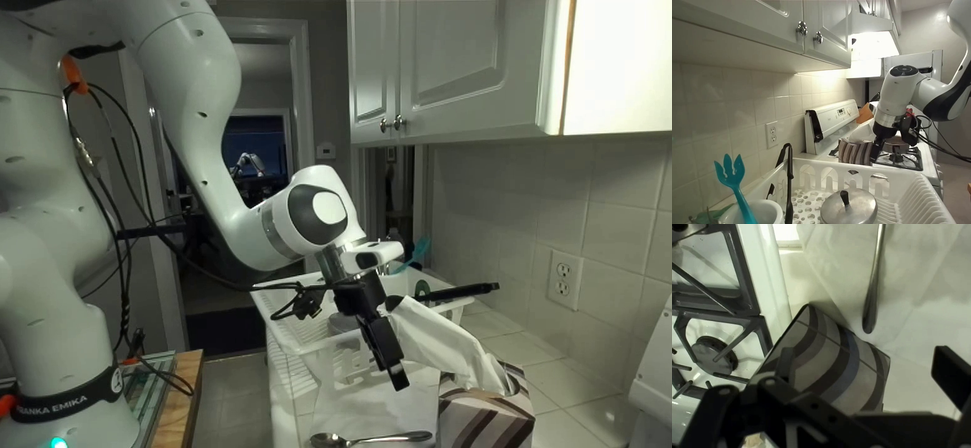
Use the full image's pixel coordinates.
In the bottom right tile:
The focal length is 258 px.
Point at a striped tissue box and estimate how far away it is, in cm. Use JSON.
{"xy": [833, 363], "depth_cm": 24.2}
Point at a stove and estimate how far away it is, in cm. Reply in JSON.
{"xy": [761, 248], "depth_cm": 27.1}
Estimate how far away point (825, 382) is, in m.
0.225
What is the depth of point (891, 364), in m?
0.297
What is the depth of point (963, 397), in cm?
12.9
